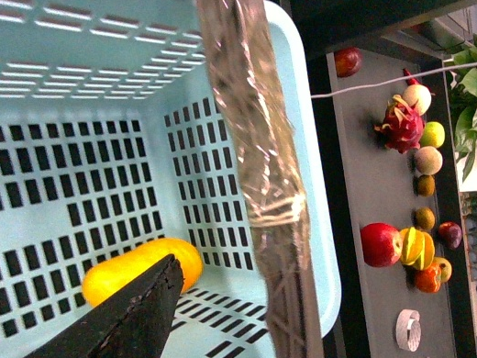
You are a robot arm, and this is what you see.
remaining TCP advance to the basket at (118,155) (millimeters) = 279
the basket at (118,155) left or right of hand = left
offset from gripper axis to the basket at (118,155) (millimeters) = left 191 / down 79
